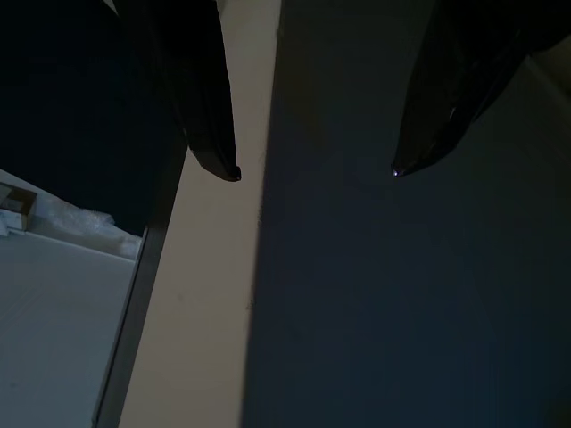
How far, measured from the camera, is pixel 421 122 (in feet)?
0.291

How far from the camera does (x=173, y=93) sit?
0.229ft

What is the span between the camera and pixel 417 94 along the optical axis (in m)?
0.093

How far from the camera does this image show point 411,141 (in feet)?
0.308

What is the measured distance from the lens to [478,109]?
0.250 ft

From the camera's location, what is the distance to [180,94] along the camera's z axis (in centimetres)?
7.1
